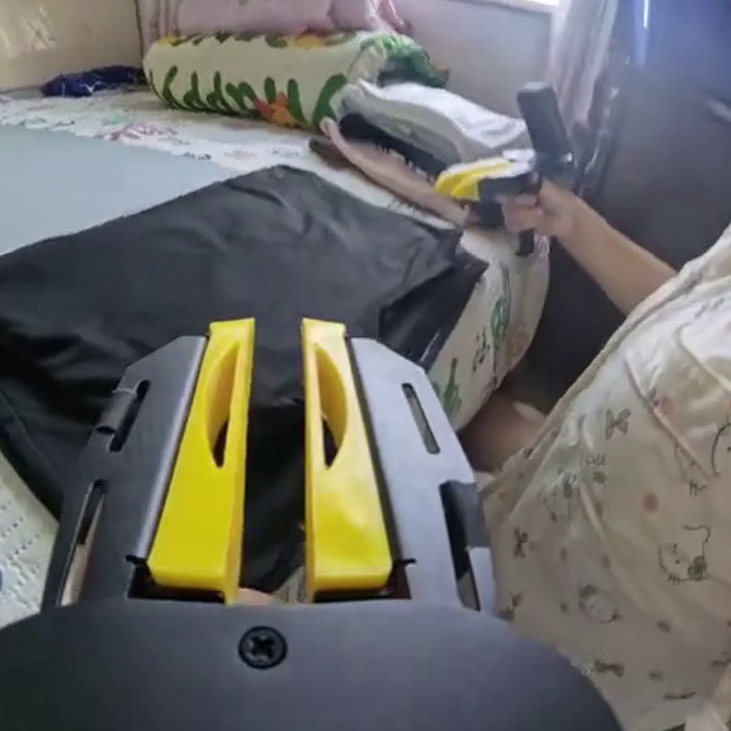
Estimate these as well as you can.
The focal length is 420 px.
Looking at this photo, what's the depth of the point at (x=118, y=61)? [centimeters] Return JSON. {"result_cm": 214.8}
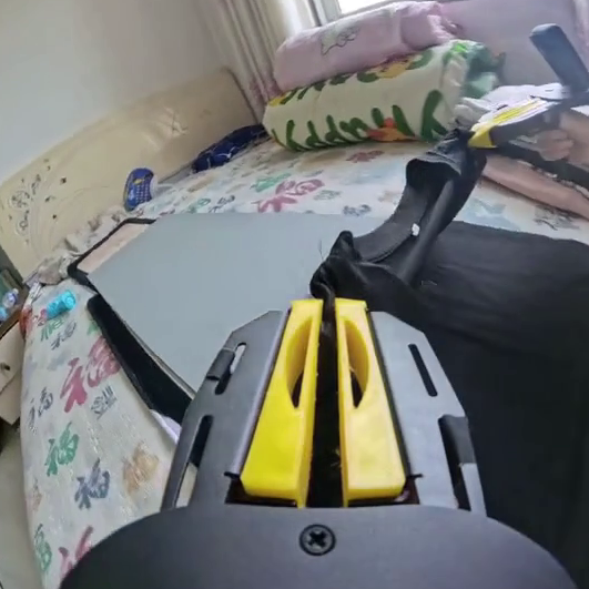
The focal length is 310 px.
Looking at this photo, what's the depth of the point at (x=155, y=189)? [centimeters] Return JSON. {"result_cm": 226.6}
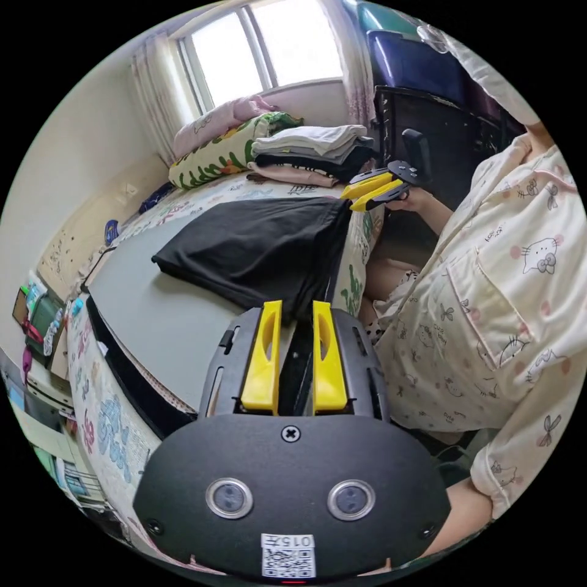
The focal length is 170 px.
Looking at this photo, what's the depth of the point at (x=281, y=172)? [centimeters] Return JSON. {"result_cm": 63.6}
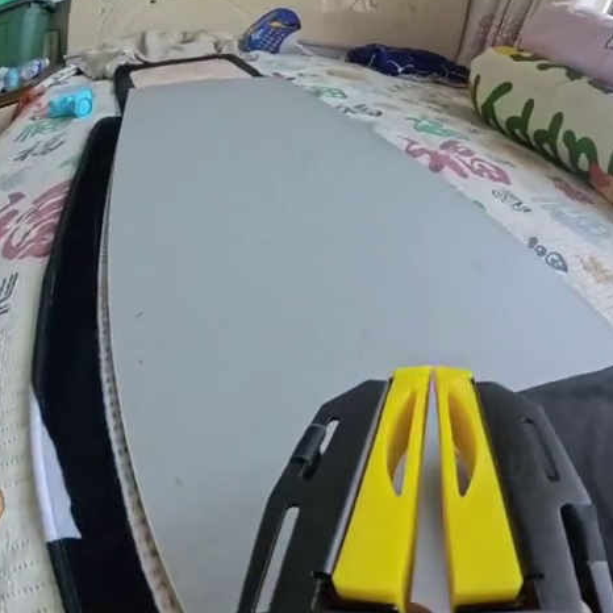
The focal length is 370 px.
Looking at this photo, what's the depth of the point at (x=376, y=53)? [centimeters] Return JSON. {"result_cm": 182.4}
